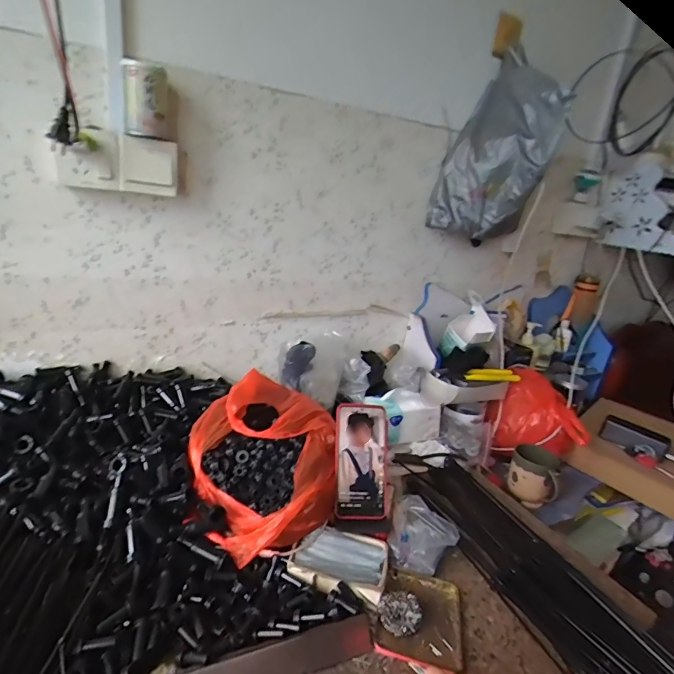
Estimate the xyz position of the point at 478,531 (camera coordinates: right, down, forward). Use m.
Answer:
(0.234, 0.321, 0.679)

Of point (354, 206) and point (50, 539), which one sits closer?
point (50, 539)

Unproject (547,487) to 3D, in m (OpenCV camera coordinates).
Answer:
(0.419, 0.299, 0.818)

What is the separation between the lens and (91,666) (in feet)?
1.338

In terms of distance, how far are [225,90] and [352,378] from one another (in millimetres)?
599

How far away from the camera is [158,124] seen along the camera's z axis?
65.1cm

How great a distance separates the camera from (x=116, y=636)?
429 millimetres

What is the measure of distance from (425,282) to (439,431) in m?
0.389

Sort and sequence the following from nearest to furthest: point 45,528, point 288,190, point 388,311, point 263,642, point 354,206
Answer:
1. point 263,642
2. point 45,528
3. point 288,190
4. point 354,206
5. point 388,311

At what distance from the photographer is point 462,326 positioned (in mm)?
1035

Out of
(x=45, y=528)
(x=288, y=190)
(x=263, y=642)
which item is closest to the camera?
(x=263, y=642)

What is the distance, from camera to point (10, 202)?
643 mm

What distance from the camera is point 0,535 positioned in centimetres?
47.6

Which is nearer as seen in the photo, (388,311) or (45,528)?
(45,528)

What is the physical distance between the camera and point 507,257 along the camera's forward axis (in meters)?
1.104

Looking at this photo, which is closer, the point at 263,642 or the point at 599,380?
the point at 263,642

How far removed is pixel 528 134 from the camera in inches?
32.02

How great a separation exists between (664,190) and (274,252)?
3.551ft

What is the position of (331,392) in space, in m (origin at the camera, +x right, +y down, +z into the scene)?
(-0.011, 0.119, 0.883)

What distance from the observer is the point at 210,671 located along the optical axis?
16.69 inches

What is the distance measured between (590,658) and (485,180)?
2.729 ft

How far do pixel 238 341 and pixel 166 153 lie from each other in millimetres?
383

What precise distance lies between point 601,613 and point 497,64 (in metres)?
1.079
